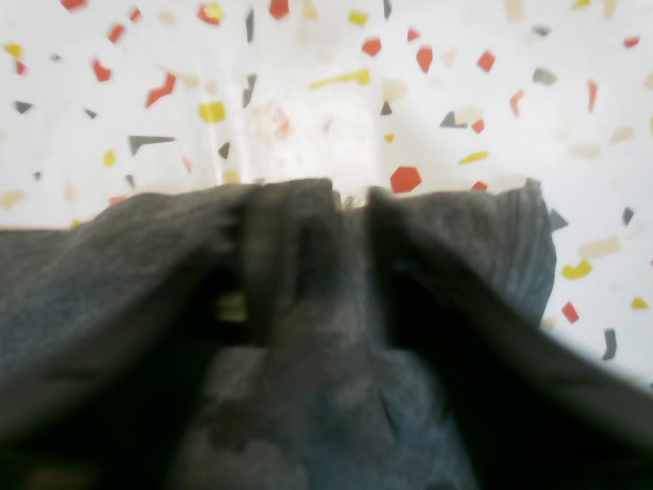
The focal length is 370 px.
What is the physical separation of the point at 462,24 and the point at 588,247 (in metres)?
0.12

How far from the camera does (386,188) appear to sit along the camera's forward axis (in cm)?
17.5

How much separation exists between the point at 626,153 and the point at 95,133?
24.8 cm

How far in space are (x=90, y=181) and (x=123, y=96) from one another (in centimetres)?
4.5

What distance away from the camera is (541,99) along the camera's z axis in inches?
6.58

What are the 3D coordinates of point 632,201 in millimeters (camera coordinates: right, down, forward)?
(137, -19, 168)

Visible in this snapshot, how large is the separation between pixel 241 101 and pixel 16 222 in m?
0.13

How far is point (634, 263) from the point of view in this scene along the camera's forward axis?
0.556ft

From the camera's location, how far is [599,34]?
164 millimetres

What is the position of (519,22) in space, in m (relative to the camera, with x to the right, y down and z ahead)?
(0.086, -0.099, 0.166)

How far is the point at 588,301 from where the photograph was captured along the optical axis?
0.17 metres

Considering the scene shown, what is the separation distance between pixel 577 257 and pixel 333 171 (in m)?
0.12

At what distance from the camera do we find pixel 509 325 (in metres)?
0.07

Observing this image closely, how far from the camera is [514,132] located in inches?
6.65

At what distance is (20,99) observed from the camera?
0.18 metres

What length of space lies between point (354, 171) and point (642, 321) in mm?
149

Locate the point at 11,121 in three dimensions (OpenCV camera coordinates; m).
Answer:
(-0.159, -0.062, 0.184)

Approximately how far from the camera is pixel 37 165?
7.29 inches
